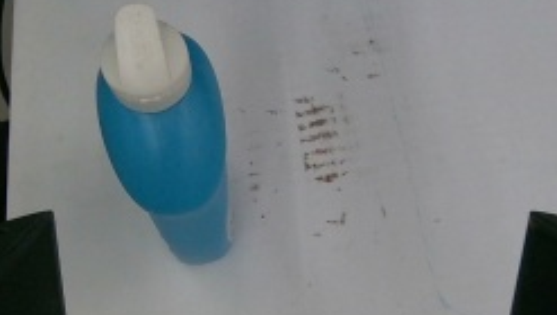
At what distance from the camera does the spot at <470, 138> appear? A rough figure will do. Reply in plain English.
39 cm from the camera.

Depth-wise, which is further back, the spot at <443, 50> or the spot at <134, 10>? Reply in plain English.
The spot at <443, 50> lies farther out.

How far off is the bottle at pixel <172, 145> from the spot at <298, 275>? A rough figure will do. Reply in plain English.
About 18 cm.

Q: distance between the spot at <467, 246> and the spot at <443, 50>? A rough figure will do. Reply in plain English.
Straight line: 16 cm.

